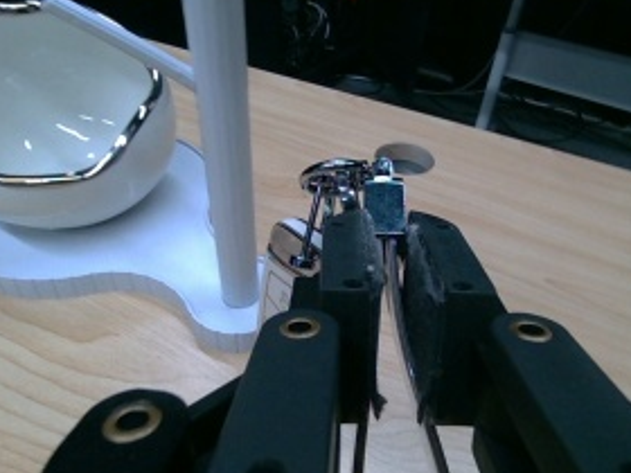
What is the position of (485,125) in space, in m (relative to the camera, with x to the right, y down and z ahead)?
(0.585, -0.382, 1.642)

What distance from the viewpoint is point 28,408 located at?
0.764 ft

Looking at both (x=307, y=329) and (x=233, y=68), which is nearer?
(x=307, y=329)

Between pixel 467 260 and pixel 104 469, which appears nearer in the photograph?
pixel 104 469

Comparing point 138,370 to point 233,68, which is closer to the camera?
point 233,68

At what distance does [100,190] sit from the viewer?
269mm

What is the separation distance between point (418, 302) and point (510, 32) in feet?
5.273

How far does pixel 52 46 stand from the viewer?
300mm

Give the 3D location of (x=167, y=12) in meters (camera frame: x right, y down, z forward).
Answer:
(-0.456, -0.698, 1.548)

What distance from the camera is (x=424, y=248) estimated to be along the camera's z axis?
0.091 metres

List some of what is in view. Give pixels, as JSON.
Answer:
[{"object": "keyring", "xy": [339, 174]}, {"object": "fob", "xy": [287, 244]}]

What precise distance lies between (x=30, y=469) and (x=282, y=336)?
200 millimetres

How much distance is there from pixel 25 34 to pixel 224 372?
0.730ft

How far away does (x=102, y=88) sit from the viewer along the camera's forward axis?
0.324m

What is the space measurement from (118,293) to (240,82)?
157 millimetres

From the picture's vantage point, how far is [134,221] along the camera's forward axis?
31.4 centimetres

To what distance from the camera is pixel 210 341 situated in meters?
0.257

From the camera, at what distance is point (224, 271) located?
251 millimetres
